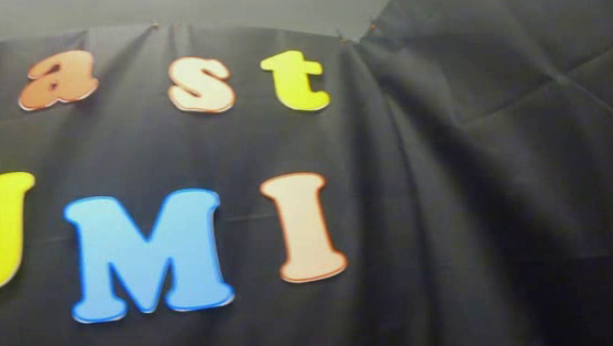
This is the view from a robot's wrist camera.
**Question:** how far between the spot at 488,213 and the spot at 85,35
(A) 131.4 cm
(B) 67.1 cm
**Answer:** (A)

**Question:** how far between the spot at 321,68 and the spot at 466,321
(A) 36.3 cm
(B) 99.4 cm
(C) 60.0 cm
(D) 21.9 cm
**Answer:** (B)

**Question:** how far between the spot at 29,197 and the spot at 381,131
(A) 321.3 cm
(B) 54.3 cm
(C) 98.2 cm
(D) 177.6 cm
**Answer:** (C)

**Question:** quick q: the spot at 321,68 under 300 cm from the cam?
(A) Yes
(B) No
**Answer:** (A)

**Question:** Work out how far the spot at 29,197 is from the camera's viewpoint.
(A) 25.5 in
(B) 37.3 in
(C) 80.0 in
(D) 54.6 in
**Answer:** (A)

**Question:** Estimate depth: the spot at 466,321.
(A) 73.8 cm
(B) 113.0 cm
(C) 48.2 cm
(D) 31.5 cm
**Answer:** (A)

